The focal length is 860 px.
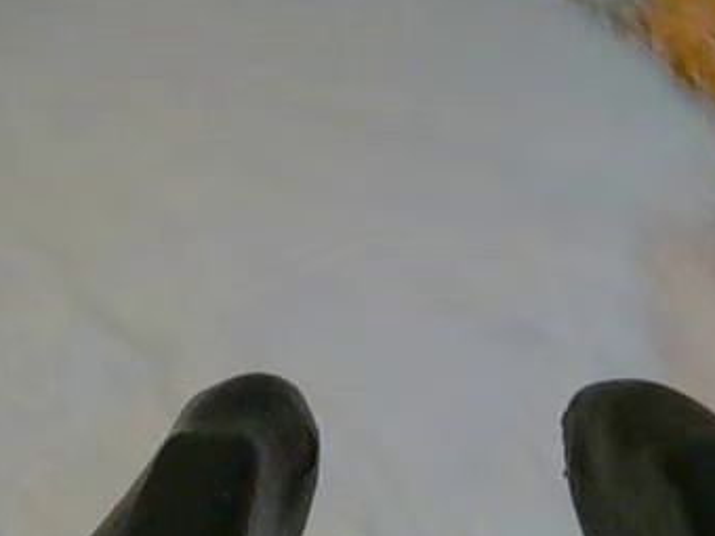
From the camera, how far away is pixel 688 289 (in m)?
0.473

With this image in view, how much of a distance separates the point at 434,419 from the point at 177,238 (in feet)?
0.713

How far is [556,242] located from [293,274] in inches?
6.24

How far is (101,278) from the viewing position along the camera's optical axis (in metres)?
0.480

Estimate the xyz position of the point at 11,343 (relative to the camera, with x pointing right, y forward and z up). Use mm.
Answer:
(-171, 427, -38)

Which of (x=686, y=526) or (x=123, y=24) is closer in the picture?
(x=686, y=526)

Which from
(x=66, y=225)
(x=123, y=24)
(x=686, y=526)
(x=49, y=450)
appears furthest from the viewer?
(x=123, y=24)

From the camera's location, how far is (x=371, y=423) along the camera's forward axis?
37.9 centimetres

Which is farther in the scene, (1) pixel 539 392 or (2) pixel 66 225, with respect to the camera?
(2) pixel 66 225

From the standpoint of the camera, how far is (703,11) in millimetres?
908

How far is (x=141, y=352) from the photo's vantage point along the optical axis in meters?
0.423

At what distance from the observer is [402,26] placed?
35.42 inches

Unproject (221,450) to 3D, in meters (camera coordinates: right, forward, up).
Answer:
(-0.012, 0.075, -0.016)

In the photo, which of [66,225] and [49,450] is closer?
[49,450]

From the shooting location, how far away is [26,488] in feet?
1.118

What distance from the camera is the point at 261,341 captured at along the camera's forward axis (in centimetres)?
43.1

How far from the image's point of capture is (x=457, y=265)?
1.626 feet

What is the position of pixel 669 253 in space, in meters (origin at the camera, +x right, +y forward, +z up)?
(0.183, 0.506, 0.008)

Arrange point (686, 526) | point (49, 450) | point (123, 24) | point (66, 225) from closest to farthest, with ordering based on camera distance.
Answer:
1. point (686, 526)
2. point (49, 450)
3. point (66, 225)
4. point (123, 24)

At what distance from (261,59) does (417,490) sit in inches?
22.66

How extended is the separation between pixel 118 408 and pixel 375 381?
117 millimetres

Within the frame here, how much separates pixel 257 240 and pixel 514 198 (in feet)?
0.561

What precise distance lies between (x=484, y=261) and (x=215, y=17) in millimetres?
542
